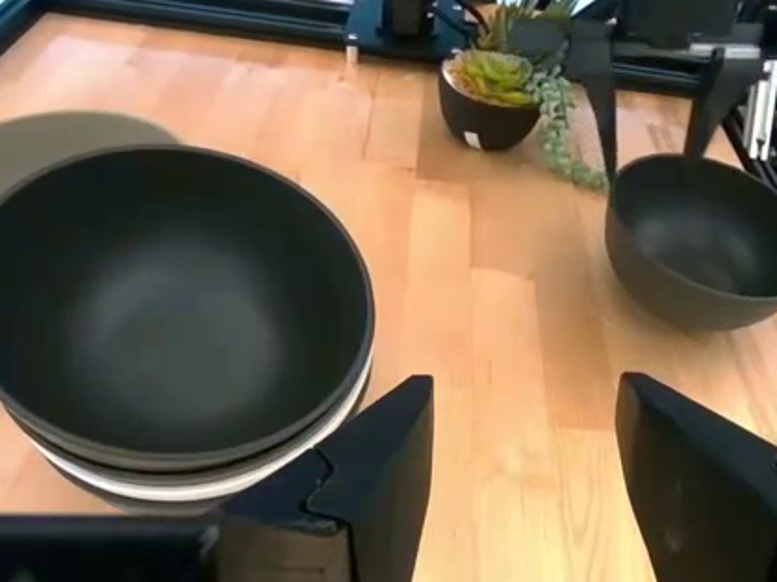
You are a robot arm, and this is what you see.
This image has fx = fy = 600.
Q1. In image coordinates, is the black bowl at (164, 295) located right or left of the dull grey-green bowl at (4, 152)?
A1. Right

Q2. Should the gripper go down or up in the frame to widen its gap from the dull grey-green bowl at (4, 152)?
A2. Down

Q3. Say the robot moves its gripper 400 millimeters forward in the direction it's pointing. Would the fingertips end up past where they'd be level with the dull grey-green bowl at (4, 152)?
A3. Yep

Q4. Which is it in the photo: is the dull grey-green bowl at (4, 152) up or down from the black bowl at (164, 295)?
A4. Up

